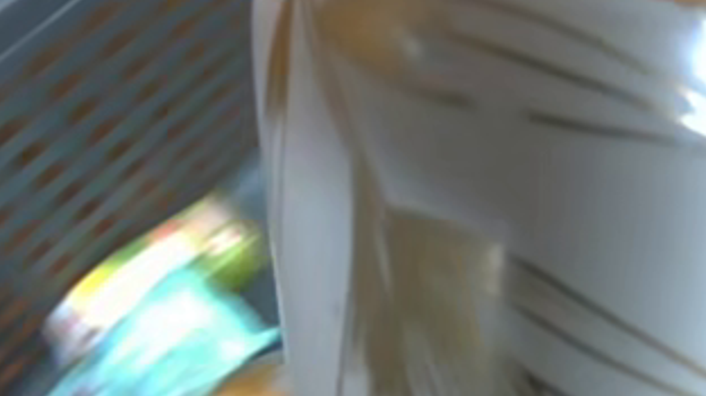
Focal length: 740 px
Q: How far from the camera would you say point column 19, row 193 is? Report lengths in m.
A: 0.418 m
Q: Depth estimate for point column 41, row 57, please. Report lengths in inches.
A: 14.5 in
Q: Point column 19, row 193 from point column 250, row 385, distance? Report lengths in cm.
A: 17.3 cm
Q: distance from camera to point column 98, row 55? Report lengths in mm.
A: 392 mm
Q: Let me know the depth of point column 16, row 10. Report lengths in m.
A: 0.345 m
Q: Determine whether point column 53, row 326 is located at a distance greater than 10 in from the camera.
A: yes
